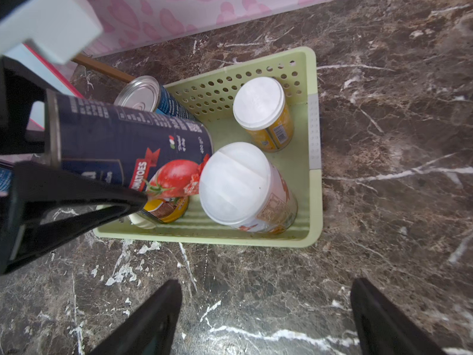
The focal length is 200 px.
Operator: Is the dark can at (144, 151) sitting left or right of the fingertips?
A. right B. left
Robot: B
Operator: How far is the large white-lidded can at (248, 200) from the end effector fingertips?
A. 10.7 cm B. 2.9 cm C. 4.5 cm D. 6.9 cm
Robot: D
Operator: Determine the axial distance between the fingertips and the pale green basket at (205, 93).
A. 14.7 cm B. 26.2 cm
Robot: B
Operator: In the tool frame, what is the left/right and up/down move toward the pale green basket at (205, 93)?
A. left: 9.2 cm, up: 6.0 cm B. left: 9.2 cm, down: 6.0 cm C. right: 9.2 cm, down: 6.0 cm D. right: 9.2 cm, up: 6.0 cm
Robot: A
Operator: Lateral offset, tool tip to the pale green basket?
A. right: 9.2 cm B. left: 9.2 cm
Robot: B
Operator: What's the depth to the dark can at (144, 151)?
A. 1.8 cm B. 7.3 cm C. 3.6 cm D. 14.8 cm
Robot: D
